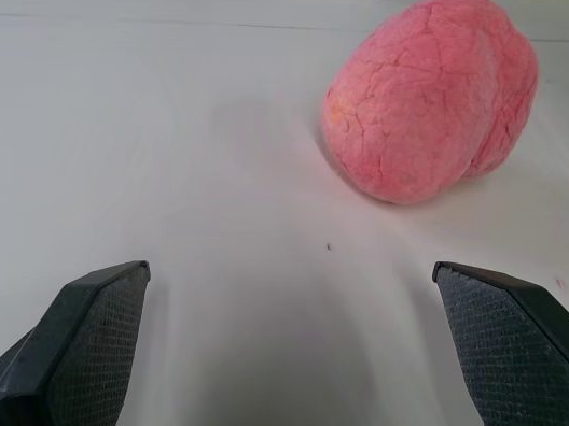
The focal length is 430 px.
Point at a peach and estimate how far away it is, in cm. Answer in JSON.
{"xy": [432, 97], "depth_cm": 12.6}
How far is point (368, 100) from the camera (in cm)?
13.7
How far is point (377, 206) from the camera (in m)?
0.154
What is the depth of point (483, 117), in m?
0.129
